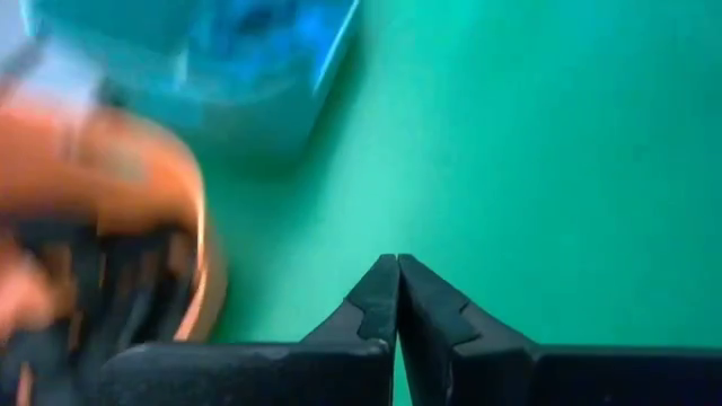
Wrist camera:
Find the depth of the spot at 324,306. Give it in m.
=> 0.268 meters
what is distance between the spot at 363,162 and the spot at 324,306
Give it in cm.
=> 12.5 centimeters
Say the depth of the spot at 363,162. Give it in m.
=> 0.317 meters
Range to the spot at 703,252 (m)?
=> 0.306 meters
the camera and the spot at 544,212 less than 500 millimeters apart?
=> Yes
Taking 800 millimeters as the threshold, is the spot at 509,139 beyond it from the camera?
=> No
